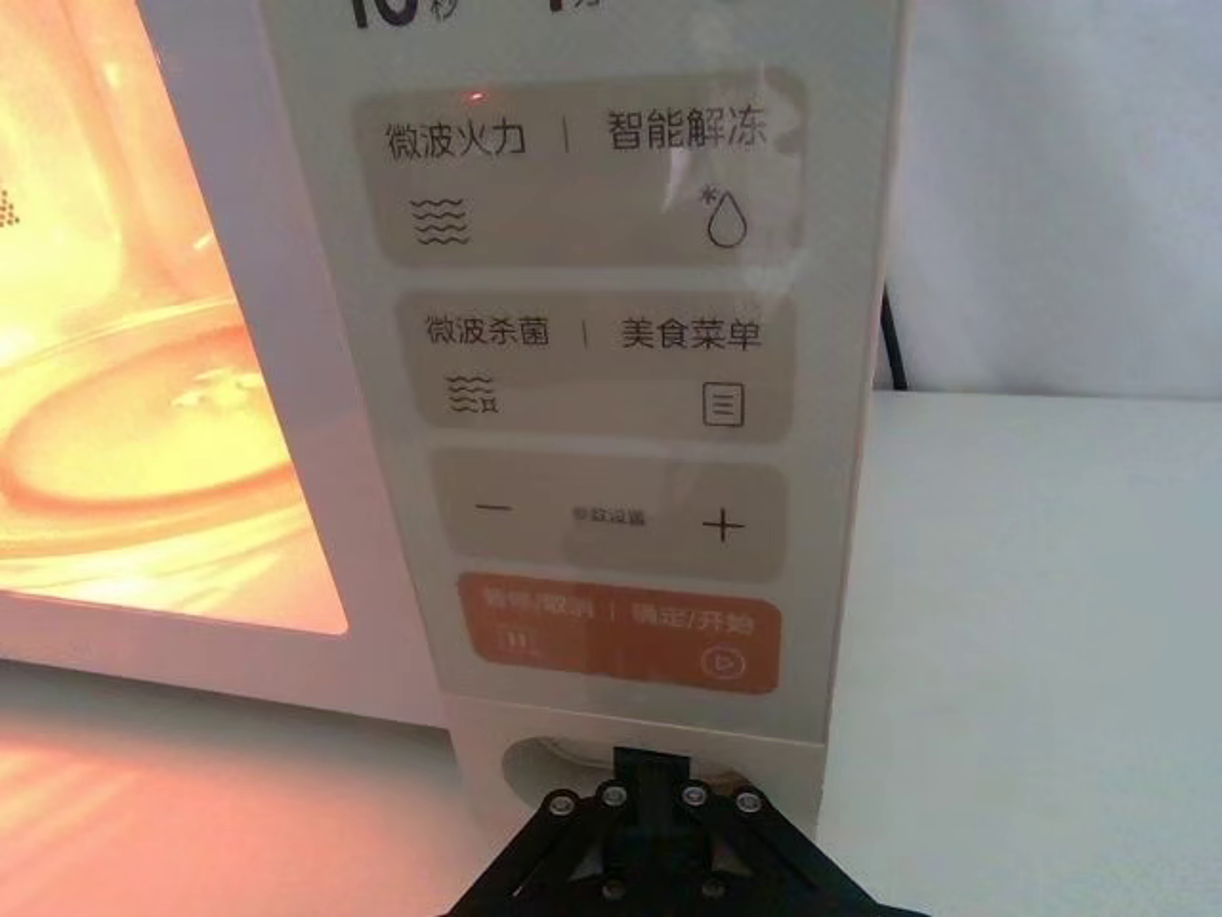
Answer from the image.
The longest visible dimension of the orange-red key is 59 mm.
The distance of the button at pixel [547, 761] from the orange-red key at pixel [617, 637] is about 48 mm.
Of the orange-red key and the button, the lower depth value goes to the orange-red key.
